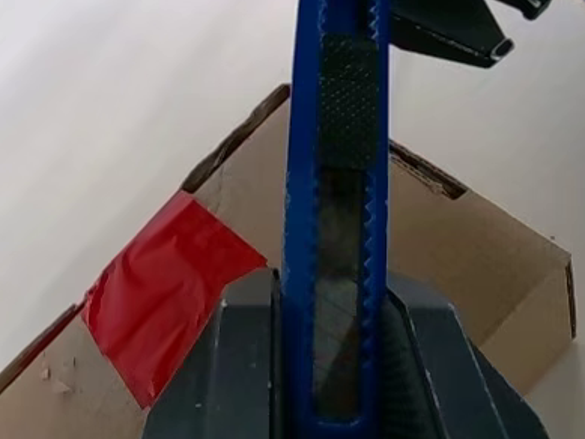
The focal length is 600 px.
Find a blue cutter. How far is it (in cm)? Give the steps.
Position in the image: (334, 205)
Edge pixels: (284, 212), (386, 215)
Span in the image = √((386 − 284)² + (215 − 212)²) = 102 px
Real span ≈ 1.5 cm
Distance from the camera = focal length × real span ÷ span in the image = 600 × 1.5 ÷ 102 = 8.8 cm
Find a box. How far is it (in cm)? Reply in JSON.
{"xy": [466, 248], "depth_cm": 13.9}
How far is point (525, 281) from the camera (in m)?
0.129
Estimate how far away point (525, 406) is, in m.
0.065
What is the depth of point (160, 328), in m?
0.161
